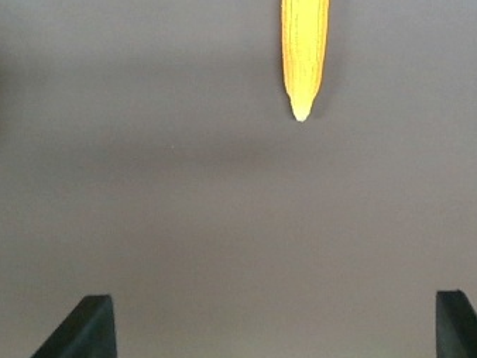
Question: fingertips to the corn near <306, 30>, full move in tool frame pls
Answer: right by 0.3 inches, up by 3.4 inches, forward by 16.7 inches

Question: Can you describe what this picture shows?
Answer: A yellow, corn-like object pokes in from the top edge over a plain grey surface, with two dark gripper fingers showing at the bottom corners.

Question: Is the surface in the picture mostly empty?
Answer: Yes, most of the surface is bare.

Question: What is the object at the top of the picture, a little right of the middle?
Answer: It looks like a yellow ear of corn, partly cut off by the top edge.

